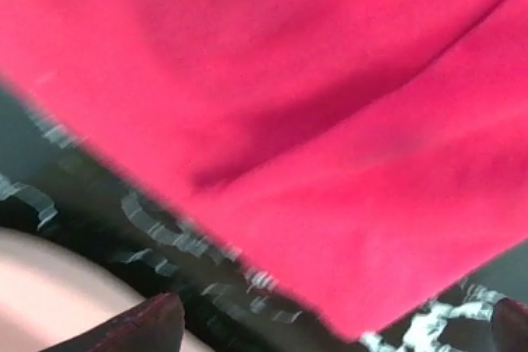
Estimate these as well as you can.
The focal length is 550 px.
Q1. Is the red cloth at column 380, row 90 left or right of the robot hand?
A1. right

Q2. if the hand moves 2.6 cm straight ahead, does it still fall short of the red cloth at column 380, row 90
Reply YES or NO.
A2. YES

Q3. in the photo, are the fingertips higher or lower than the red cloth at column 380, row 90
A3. lower

